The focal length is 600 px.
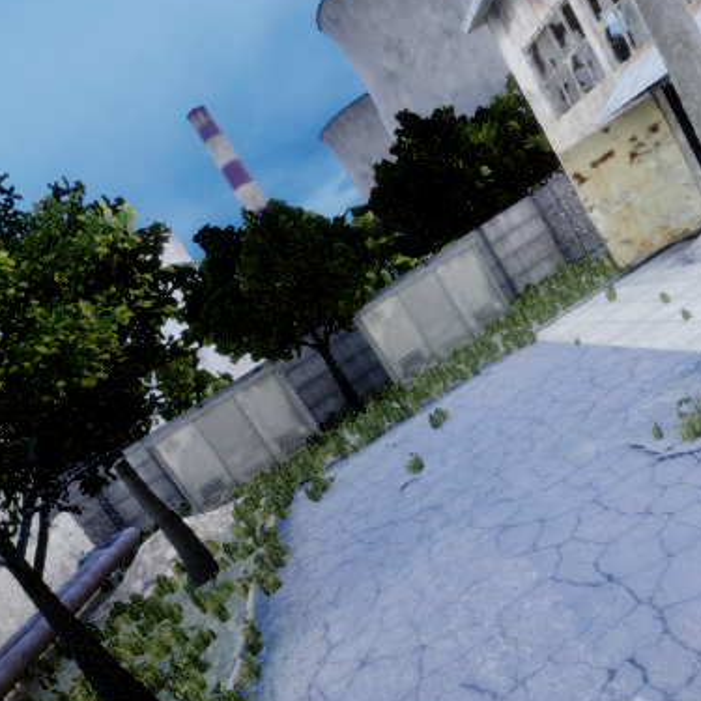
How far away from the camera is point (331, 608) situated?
9041 mm

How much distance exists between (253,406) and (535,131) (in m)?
18.5

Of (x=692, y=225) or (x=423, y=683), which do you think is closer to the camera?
(x=423, y=683)

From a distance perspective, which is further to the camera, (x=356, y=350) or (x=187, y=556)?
(x=356, y=350)

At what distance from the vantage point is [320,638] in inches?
329

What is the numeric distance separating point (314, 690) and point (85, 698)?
6839 mm

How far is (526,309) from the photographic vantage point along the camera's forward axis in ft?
74.3

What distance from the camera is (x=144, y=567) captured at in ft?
59.9

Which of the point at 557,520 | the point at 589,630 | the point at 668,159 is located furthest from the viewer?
the point at 668,159

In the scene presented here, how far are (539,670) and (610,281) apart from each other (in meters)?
15.5

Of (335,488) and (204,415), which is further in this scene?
(204,415)

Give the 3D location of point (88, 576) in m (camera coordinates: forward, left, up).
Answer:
(17.76, 7.46, -6.60)

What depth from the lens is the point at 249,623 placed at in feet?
32.1

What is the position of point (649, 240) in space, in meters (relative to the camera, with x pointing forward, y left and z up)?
(16.97, -8.82, 3.20)

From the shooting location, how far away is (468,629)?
6426 millimetres

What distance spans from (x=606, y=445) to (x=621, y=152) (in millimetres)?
11398

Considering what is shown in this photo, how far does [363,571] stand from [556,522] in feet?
11.8

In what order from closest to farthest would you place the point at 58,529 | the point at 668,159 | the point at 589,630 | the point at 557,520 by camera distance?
the point at 589,630, the point at 557,520, the point at 668,159, the point at 58,529

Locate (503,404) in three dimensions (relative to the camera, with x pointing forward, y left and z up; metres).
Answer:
(13.46, -3.59, -1.28)

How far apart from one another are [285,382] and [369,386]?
462cm

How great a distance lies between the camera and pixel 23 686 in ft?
51.7

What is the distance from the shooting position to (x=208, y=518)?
19488 mm

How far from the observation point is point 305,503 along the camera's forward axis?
15872 millimetres
